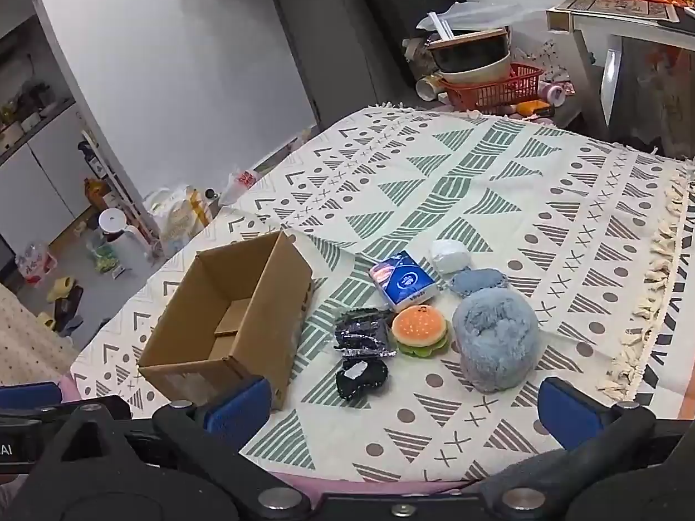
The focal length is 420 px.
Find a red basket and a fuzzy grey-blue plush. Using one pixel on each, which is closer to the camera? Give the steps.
Red basket: at (522, 85), depth ≈ 76.0 cm
Fuzzy grey-blue plush: at (494, 322), depth ≈ 37.0 cm
Depths: 37.0 < 76.0
Closer to the camera: fuzzy grey-blue plush
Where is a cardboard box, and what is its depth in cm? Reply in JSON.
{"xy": [200, 349], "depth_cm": 50.0}
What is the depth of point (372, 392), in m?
0.410
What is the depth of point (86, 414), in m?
0.071
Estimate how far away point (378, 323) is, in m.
0.435
